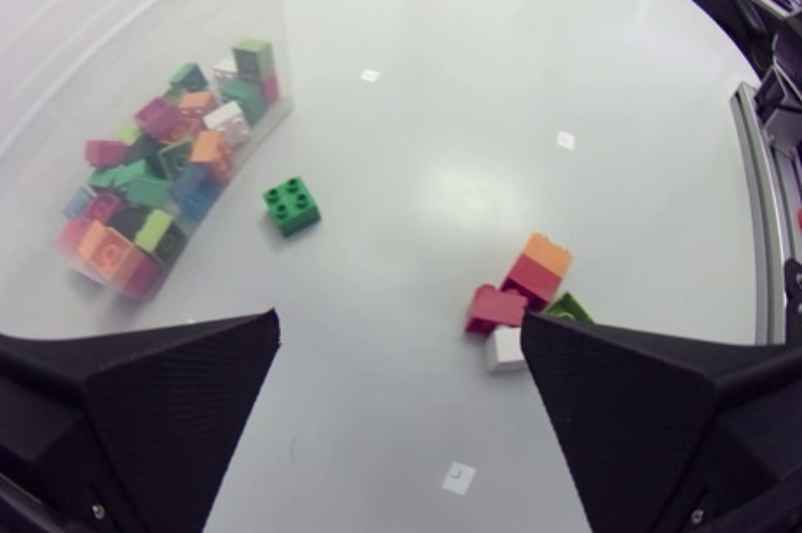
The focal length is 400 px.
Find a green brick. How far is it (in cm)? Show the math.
Location: (290, 204)
Opposite edges: (271, 216), (311, 196)
Apparent span = √((311 − 271)² + (216 − 196)²) = 45 px
True span ≈ 3.2 cm
Depth = focal length × true span / apparent span = 400 × 3.2 / 45 = 28.4 cm
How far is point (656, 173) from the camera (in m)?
0.31
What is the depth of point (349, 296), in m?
0.26
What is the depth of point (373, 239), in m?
0.28
